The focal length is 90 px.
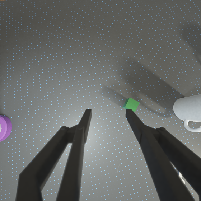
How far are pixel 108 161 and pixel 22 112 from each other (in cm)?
34.4

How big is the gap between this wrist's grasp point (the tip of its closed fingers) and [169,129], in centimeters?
31.5

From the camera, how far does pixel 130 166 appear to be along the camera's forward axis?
0.30 m

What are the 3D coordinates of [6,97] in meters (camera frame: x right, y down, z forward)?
(-0.340, -0.012, 0.328)

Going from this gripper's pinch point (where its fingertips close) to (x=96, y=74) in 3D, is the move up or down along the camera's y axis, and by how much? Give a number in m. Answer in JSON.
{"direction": "up", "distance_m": 0.116}

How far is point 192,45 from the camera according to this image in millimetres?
378

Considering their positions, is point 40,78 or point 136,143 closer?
point 136,143

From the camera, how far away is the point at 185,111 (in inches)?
11.30

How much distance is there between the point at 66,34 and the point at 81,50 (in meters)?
0.10

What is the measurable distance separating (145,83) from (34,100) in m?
0.42

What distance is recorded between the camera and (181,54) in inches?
14.55

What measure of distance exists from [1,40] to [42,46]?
0.17 metres

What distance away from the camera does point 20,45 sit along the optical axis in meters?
0.36

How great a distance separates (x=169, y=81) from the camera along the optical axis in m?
0.35

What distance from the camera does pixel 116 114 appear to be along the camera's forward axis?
0.33m

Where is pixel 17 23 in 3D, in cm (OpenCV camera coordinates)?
(-34.3, -31.8, 37.4)

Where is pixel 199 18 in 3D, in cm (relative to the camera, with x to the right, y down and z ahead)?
(43.5, -36.0, 39.9)

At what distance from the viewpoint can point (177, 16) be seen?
0.40 m

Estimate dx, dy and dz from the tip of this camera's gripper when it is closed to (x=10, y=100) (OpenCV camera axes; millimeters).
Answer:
(-336, -17, 196)

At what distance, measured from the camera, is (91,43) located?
1.208ft

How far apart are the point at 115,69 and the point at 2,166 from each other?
505mm

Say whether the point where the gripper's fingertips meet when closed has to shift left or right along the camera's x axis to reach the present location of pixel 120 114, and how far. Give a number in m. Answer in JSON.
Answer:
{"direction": "right", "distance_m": 0.062}

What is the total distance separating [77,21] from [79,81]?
260 millimetres
